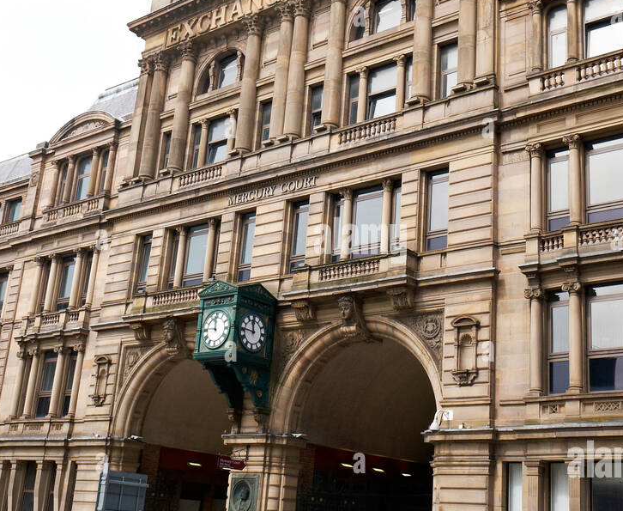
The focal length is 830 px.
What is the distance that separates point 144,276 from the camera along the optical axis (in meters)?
34.4

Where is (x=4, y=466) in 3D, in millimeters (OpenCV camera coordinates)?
(-13227, 9139, 36303)

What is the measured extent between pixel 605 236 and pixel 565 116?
4130 millimetres

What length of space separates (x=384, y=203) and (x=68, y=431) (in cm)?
1646

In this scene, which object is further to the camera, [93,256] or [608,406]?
[93,256]

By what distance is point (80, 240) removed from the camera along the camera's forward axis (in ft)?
124

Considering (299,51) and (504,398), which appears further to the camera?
(299,51)

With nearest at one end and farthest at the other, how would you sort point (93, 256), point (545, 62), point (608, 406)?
1. point (608, 406)
2. point (545, 62)
3. point (93, 256)

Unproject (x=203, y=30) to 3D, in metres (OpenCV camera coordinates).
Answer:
(-4.57, -9.60, 36.00)

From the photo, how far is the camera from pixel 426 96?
90.1 ft

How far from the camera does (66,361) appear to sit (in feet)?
117

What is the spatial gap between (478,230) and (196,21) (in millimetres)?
18219

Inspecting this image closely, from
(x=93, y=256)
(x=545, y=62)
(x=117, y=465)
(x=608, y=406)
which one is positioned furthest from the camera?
(x=93, y=256)

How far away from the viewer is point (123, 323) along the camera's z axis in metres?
32.8

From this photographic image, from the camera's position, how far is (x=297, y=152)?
99.1 ft

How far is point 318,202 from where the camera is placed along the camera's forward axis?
2868 centimetres

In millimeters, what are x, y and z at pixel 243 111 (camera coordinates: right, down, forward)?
(-2660, -5663, 32941)

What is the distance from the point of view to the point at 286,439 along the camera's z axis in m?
26.7

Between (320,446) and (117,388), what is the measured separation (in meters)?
9.06

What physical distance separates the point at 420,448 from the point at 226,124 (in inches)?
605

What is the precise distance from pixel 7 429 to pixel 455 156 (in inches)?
926

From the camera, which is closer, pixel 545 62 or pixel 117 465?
pixel 545 62

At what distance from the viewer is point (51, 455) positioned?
34.0 meters
